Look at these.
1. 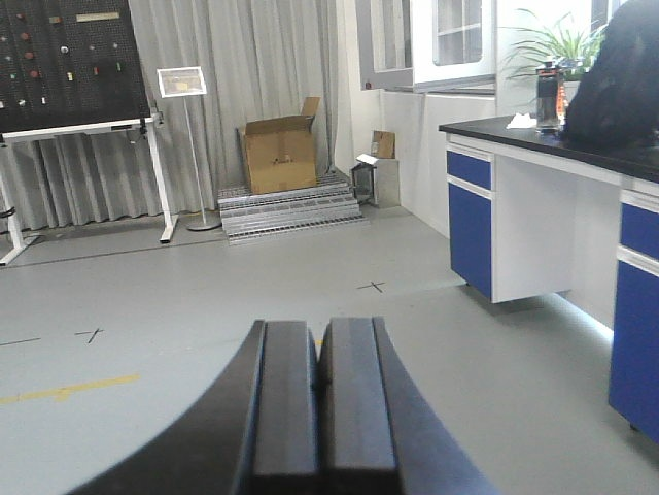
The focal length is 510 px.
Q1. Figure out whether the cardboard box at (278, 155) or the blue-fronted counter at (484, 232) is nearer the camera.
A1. The blue-fronted counter, by the look of it.

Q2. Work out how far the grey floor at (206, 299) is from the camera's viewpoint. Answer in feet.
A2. It's 8.3 ft away.

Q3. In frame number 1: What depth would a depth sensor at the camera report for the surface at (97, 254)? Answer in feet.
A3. It's 11.2 ft away.

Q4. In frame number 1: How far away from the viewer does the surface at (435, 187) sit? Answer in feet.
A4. 10.5 ft, roughly.

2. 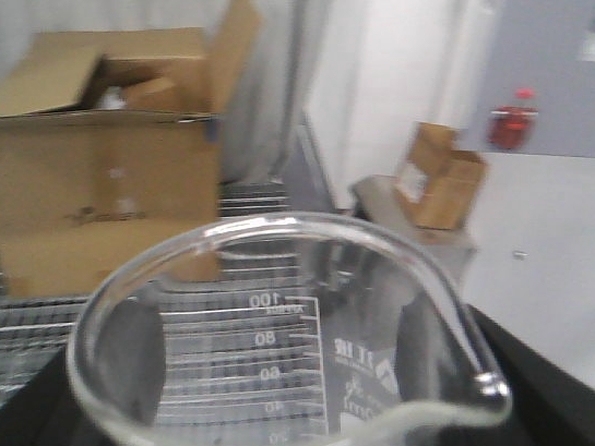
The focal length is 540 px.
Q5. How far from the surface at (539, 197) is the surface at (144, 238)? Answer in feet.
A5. Estimated: 2.9 ft.

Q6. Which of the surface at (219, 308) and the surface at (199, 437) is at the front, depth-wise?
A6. The surface at (199, 437) is in front.

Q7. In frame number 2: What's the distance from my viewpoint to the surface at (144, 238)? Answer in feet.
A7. It's about 4.2 ft away.

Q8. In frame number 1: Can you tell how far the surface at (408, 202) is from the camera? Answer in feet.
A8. 12.3 ft or so.

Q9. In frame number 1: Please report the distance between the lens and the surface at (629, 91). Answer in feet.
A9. The depth is 4.2 ft.

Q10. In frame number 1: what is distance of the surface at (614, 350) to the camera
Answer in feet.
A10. Estimated at 4.5 ft.

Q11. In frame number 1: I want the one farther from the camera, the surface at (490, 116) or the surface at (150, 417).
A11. The surface at (490, 116) is farther.

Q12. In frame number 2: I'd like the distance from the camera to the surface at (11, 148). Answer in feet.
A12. Around 3.5 ft.

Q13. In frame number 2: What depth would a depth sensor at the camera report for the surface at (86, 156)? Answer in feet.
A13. Looks like 3.7 ft.

